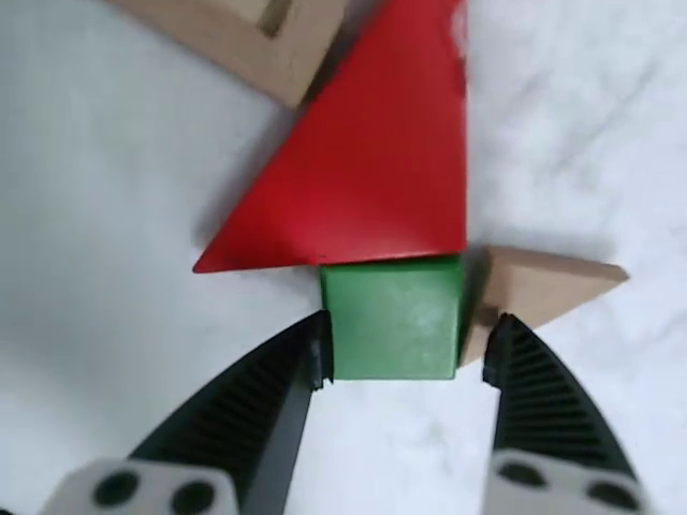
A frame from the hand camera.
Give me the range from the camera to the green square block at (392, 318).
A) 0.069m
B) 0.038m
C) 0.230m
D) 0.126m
D) 0.126m
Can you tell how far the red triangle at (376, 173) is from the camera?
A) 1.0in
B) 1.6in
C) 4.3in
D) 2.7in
C) 4.3in
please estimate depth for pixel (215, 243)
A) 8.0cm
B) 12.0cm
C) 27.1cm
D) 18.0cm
B) 12.0cm
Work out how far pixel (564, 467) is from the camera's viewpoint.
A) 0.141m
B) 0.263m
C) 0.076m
C) 0.076m
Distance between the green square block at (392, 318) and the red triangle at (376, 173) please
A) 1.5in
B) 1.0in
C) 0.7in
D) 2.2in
A) 1.5in
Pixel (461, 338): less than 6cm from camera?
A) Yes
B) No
B) No
